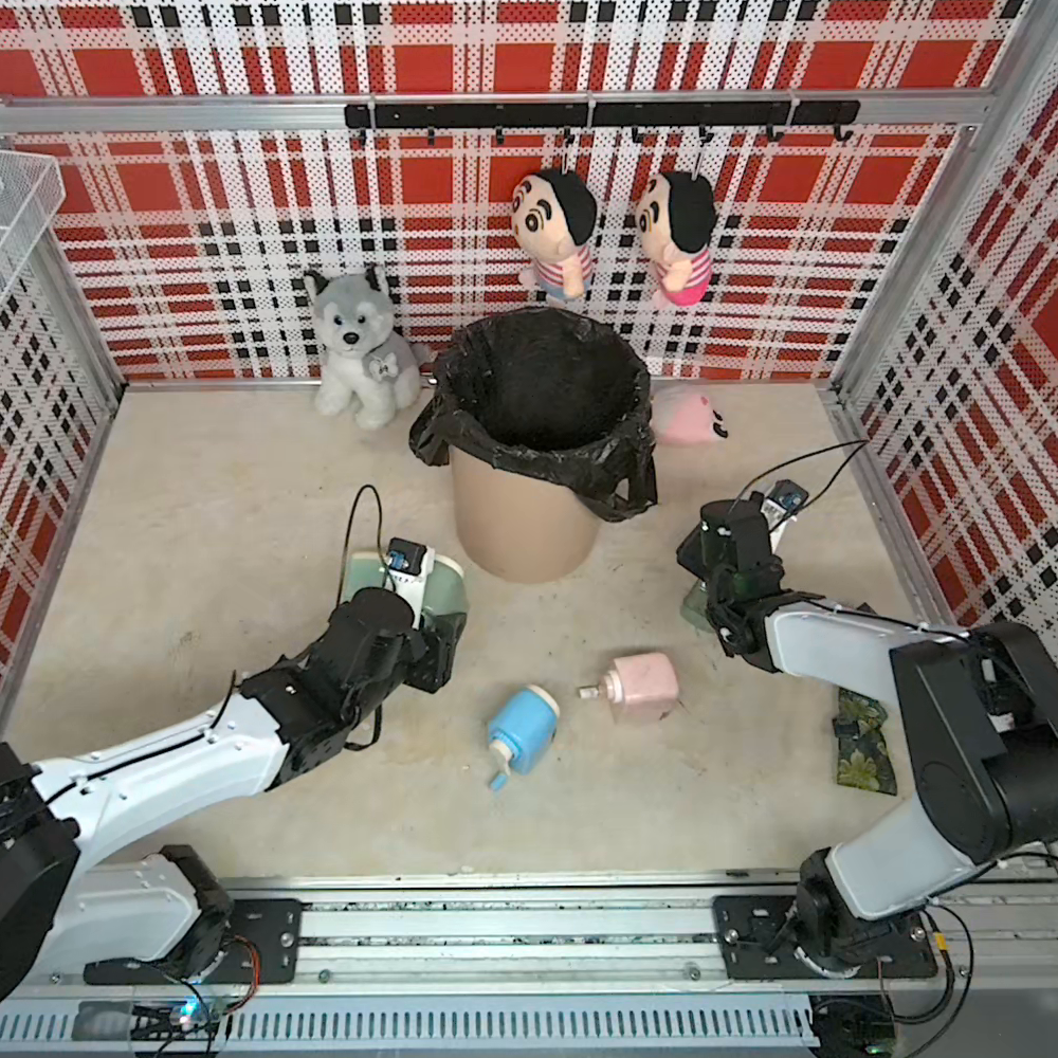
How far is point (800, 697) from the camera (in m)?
0.911
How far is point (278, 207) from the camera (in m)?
1.044
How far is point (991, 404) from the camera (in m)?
0.953
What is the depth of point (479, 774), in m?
0.853
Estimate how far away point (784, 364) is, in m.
1.261
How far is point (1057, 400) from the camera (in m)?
0.854
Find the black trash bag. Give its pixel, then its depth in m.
(546, 389), 0.988 m
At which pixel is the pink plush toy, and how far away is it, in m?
(691, 420), 1.096 m
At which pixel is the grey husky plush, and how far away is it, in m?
(370, 370), 1.110 m
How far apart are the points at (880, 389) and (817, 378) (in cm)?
10.1
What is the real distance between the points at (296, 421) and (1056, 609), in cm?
99.7
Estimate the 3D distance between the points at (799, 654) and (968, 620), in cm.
51.6
